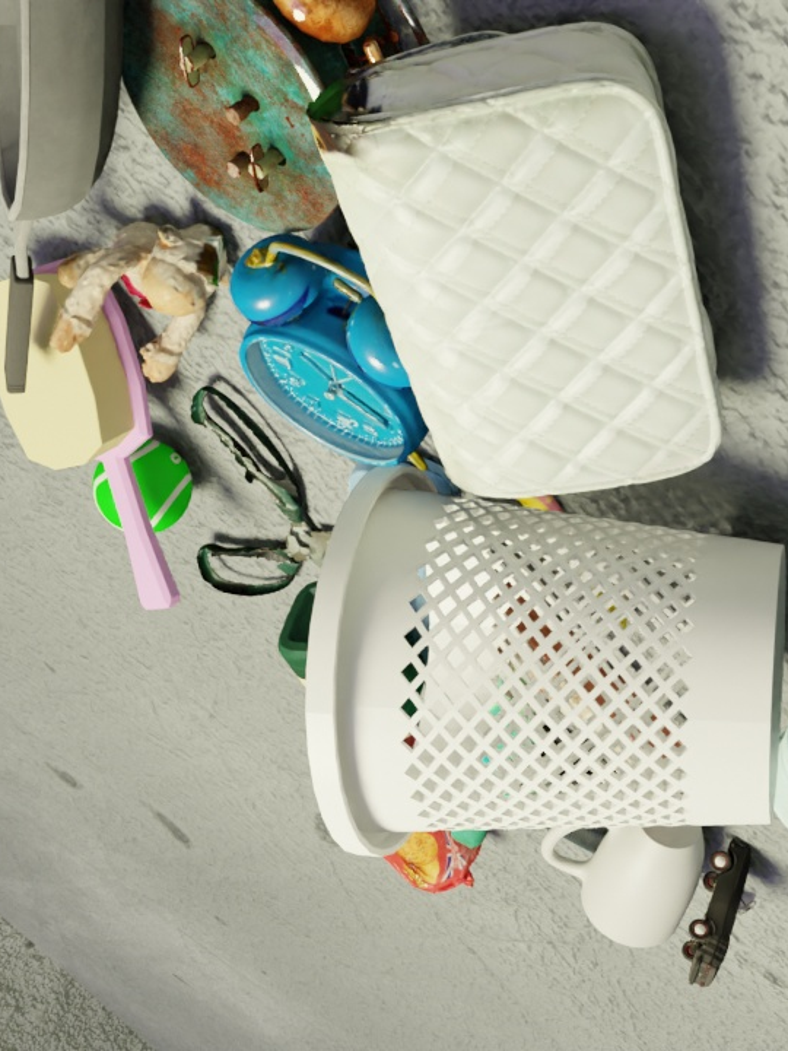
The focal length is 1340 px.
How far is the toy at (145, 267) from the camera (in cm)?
74.6
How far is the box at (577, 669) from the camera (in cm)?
81.3
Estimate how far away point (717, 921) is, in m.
0.850
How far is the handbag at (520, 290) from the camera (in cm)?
56.2
